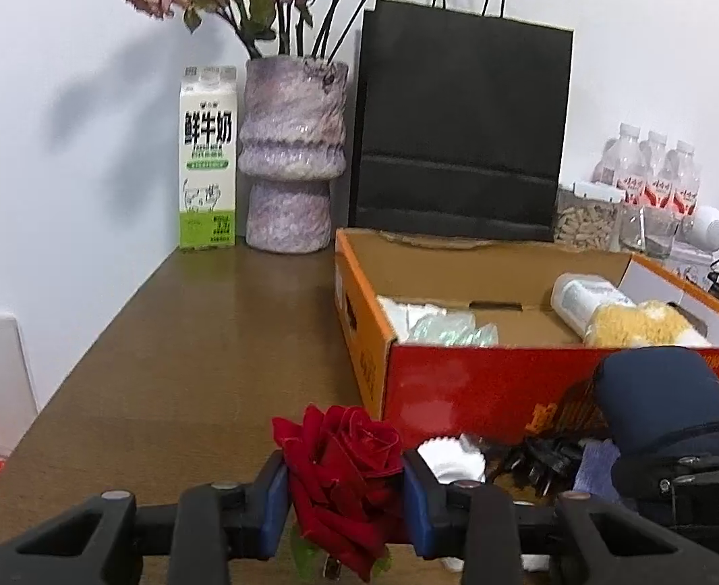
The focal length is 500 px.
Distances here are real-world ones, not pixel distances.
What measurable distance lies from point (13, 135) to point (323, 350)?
25.68 inches

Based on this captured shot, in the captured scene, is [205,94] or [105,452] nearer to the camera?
[105,452]

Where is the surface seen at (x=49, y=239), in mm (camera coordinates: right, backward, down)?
(-496, -699, -96)

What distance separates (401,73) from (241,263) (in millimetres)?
292

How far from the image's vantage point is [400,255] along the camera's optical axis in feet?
1.521

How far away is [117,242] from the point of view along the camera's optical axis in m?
0.711

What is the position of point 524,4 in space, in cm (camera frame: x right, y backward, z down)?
(23.9, -62.0, -42.3)

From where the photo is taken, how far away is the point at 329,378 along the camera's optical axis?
347mm

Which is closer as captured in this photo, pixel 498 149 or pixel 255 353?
pixel 255 353

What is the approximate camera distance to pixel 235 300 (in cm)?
46.9

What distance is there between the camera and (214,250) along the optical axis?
61.4cm

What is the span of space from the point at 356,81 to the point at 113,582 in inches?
26.12

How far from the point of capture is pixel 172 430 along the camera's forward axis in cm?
27.4

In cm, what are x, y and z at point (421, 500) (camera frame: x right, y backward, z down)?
(1.5, -10.8, 4.7)

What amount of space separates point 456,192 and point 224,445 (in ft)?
1.451

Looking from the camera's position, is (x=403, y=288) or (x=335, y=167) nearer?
(x=403, y=288)

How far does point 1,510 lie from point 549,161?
642 millimetres

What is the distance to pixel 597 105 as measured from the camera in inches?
26.63

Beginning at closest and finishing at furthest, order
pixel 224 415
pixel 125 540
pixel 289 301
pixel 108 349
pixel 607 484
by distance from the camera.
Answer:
1. pixel 125 540
2. pixel 607 484
3. pixel 224 415
4. pixel 108 349
5. pixel 289 301

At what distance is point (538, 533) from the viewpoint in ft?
0.299

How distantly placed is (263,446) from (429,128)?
442 millimetres

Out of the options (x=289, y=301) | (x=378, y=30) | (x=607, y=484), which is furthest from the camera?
(x=378, y=30)

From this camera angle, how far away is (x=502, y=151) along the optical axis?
59.0cm
